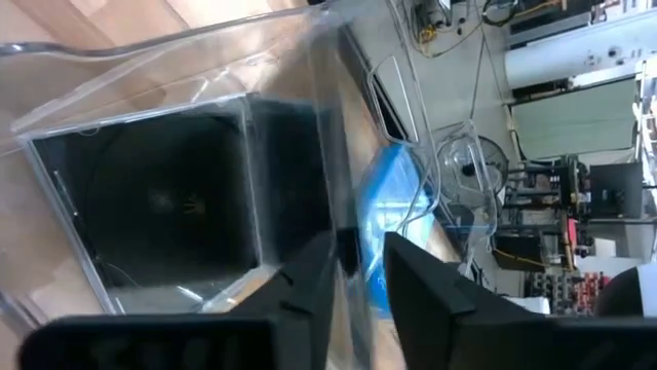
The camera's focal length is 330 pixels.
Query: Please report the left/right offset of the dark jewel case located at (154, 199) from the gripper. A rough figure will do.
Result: Taken left-right from the claw, the dark jewel case located at (154, 199) is located 12 cm left.
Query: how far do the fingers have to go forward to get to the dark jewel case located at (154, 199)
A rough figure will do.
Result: The approach depth from the fingertips to the dark jewel case located at (154, 199) is about 9 cm.
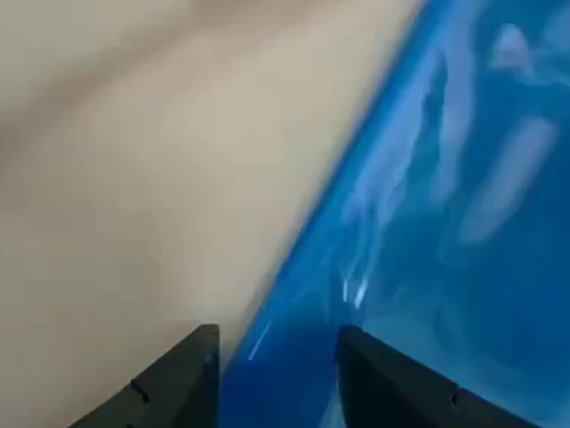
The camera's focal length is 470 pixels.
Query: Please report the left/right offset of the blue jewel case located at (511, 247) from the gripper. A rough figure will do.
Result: Taken left-right from the claw, the blue jewel case located at (511, 247) is located 7 cm right.
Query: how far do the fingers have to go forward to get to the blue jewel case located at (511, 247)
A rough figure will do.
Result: The approach depth from the fingertips to the blue jewel case located at (511, 247) is about 3 cm.
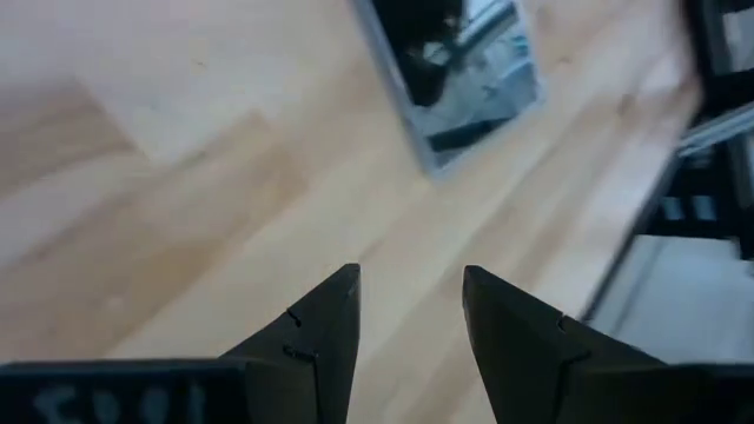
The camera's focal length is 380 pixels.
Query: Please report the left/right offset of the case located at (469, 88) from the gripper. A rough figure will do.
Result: Taken left-right from the claw, the case located at (469, 88) is located 5 cm right.
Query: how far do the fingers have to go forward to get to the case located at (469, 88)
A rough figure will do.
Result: The approach depth from the fingertips to the case located at (469, 88) is about 16 cm.
